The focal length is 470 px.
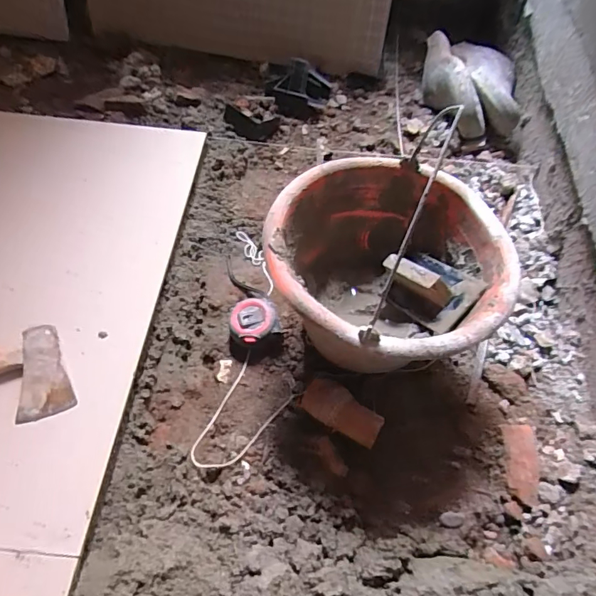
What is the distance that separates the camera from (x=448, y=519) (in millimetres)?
471

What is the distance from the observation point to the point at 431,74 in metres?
0.811

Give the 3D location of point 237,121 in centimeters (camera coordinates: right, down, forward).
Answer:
(-10.4, -30.4, 80.4)

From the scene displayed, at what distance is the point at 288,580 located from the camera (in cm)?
42.1

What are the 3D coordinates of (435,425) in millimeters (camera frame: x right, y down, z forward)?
(159, 146, 538)

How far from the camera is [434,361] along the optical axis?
57.5 centimetres

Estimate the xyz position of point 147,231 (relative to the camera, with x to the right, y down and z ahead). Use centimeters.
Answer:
(-20.3, -9.0, 63.1)

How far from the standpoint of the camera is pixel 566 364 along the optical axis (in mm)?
584

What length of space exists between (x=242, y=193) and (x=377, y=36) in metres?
0.426

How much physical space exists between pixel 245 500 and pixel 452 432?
0.242 metres

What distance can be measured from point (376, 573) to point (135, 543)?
22.5 centimetres

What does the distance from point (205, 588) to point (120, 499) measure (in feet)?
0.401

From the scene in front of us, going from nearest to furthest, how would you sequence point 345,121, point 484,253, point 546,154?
point 484,253, point 546,154, point 345,121

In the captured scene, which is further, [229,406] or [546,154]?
[546,154]

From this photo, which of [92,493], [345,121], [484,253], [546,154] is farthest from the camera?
[345,121]

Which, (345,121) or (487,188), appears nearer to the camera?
(487,188)

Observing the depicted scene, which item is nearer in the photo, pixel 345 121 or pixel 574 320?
pixel 574 320

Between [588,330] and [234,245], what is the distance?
0.469 metres

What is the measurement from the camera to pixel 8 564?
16.17 inches

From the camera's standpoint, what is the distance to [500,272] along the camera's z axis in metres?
0.457

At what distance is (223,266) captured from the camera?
25.22 inches

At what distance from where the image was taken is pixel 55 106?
87.8cm

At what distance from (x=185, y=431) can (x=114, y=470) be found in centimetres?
8.0
